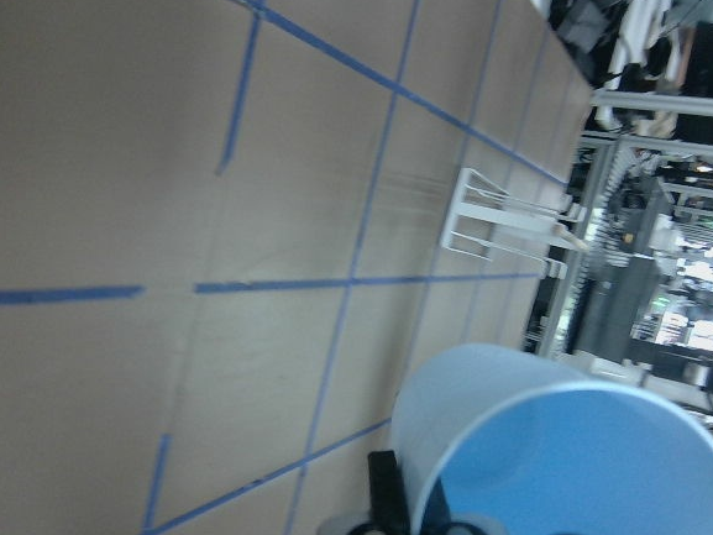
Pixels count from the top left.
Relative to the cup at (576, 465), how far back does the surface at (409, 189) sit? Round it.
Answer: about 60 cm
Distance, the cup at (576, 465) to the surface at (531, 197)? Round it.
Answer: about 115 cm
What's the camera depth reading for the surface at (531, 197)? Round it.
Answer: about 126 cm
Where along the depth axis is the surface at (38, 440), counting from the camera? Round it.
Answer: about 40 cm
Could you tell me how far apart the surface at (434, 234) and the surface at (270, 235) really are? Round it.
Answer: about 38 cm
